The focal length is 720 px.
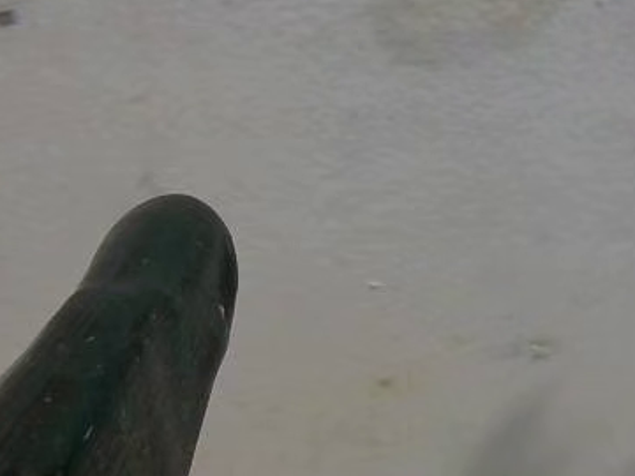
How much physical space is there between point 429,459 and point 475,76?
215mm

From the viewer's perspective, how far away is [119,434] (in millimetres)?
68

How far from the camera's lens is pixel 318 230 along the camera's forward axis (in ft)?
1.045

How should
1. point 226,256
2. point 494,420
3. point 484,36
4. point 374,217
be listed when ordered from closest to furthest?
point 226,256
point 484,36
point 374,217
point 494,420

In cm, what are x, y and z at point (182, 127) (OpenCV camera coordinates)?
(-5.4, -4.5, 29.9)

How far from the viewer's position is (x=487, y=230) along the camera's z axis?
31.0 cm

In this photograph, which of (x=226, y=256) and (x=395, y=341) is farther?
(x=395, y=341)

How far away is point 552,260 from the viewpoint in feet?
1.033

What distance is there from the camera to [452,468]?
38.9cm

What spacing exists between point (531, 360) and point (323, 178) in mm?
140

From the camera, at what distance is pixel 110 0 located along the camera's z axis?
0.899 ft

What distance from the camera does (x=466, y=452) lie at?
0.382 metres

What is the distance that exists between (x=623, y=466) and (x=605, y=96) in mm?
218

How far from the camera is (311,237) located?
32.1 centimetres

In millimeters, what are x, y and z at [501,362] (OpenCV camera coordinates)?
(92, 62, 348)

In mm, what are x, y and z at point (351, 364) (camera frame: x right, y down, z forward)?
(18, 62, 356)

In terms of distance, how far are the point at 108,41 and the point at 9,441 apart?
0.802 feet

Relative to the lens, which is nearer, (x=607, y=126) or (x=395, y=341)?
(x=607, y=126)

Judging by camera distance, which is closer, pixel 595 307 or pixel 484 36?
pixel 484 36

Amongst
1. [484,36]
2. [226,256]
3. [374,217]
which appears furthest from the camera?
[374,217]

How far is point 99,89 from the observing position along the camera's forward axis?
0.963ft

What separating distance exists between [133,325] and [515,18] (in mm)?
229
